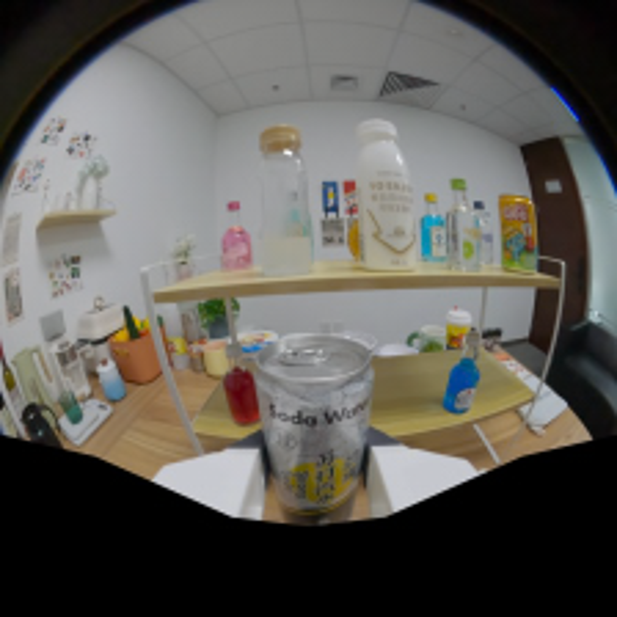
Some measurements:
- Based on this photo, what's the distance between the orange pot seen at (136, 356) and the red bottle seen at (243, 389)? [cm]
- roughly 54.8 cm
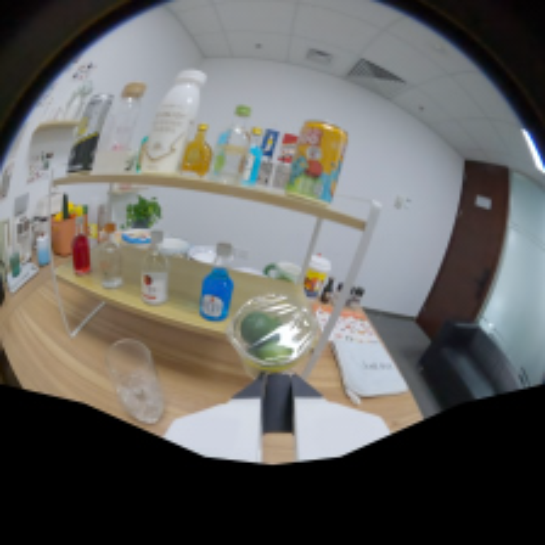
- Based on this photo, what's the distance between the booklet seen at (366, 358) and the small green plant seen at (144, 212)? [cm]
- roughly 152.5 cm
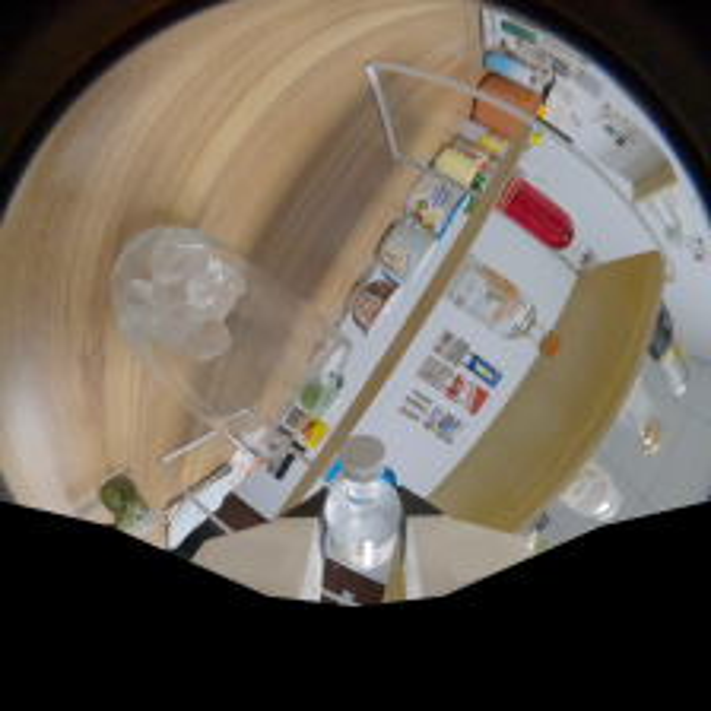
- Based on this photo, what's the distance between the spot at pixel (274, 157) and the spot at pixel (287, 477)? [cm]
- roughly 267.4 cm
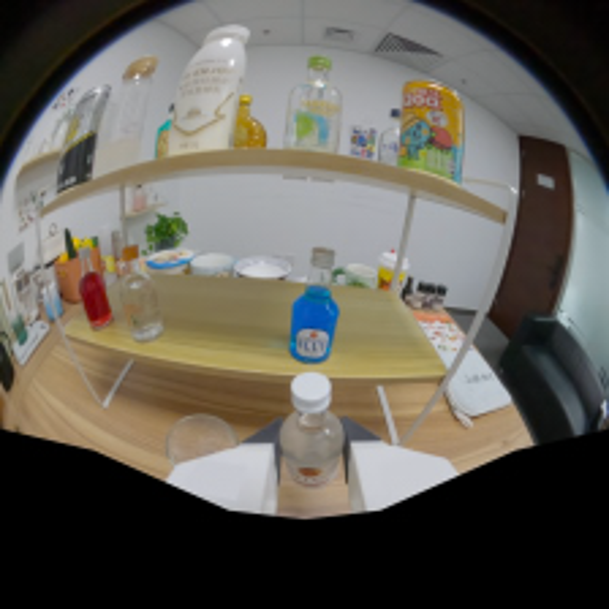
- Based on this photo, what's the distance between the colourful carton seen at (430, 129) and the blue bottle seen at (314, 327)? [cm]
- roughly 18.2 cm
